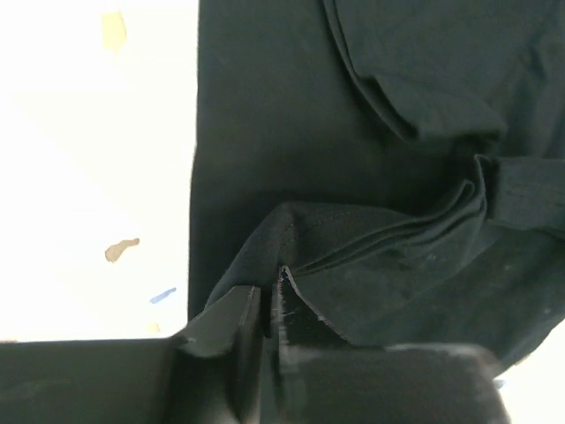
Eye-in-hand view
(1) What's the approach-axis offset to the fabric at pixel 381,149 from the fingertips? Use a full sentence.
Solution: In the pointing direction, the distance still to close between the jaws and the fabric at pixel 381,149 is 74 mm.
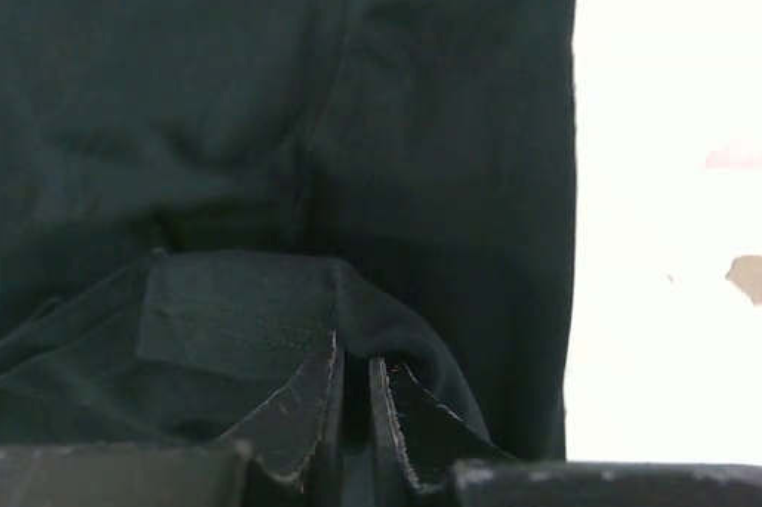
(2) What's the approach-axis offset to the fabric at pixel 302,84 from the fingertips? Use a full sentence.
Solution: In the pointing direction, the distance still to close between the jaws and the fabric at pixel 302,84 is 77 mm.
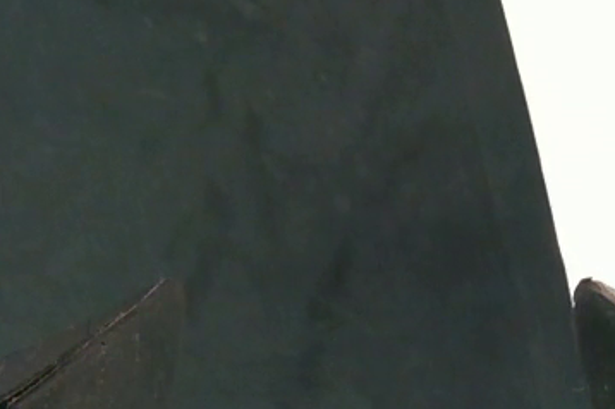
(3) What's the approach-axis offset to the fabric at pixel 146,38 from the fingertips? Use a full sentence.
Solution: In the pointing direction, the distance still to close between the jaws and the fabric at pixel 146,38 is 123 mm.
